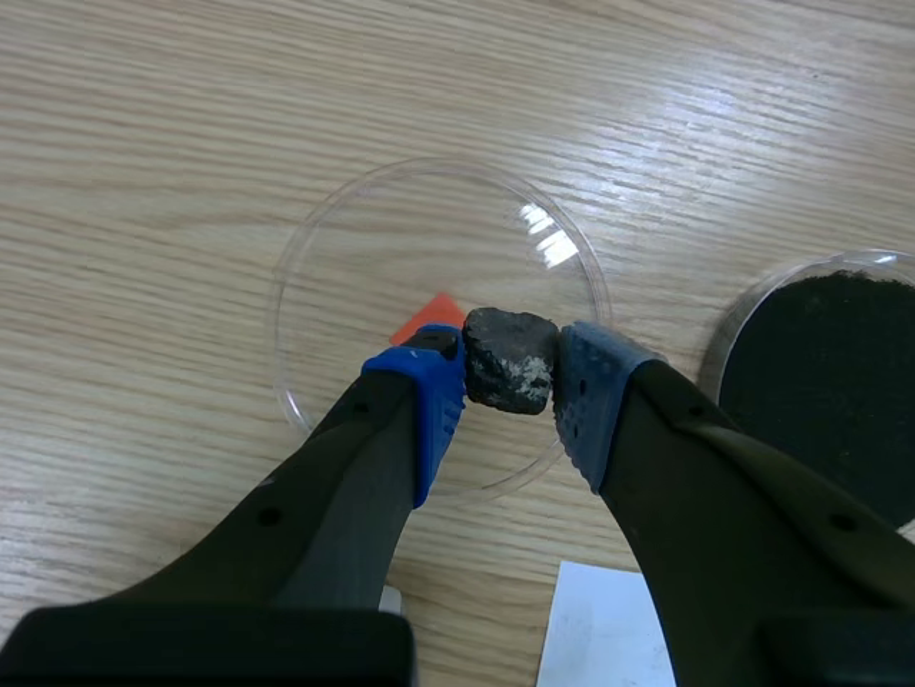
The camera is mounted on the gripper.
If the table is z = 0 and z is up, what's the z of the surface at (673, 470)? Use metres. 0.065 m
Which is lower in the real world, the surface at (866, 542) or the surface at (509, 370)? the surface at (509, 370)
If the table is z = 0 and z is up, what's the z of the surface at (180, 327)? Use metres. 0.000 m
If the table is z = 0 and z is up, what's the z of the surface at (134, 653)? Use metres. 0.110 m
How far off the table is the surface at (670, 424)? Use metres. 0.065 m
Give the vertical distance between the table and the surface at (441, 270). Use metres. 0.000 m
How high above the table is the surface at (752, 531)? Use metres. 0.084 m
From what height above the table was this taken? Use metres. 0.160 m
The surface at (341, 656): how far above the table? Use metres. 0.113 m
